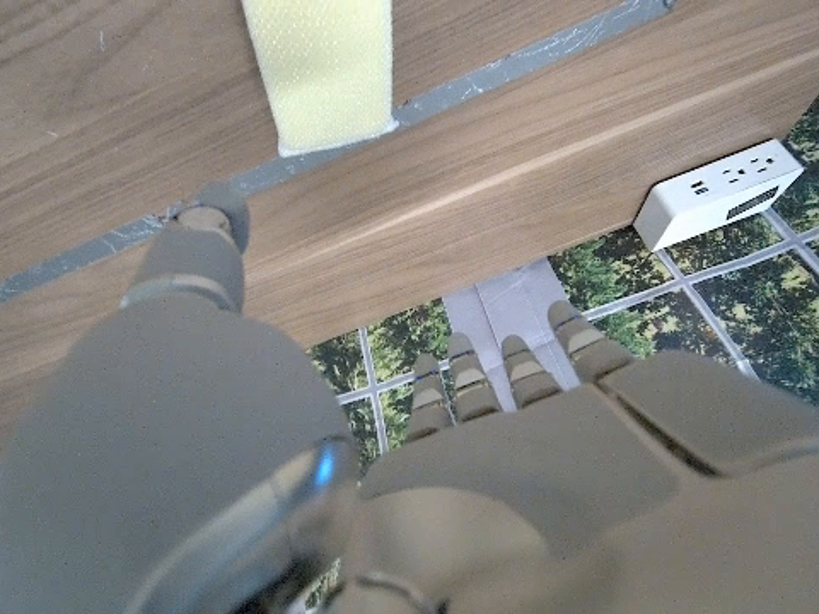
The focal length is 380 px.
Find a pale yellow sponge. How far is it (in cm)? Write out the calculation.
Position in the image: (321, 40)
Edges: (264, 77), (392, 73)
Size in the image = √((392 - 264)² + (77 - 73)²) = 128 px
Physical size ≈ 7.3 cm
Depth = focal length · physical size / size in the image = 380 · 7.3 / 128 = 21.7 cm
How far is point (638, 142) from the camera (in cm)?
36.6
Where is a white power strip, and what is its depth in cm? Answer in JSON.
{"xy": [731, 188], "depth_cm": 40.7}
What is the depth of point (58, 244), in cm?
28.3
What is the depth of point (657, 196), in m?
0.427
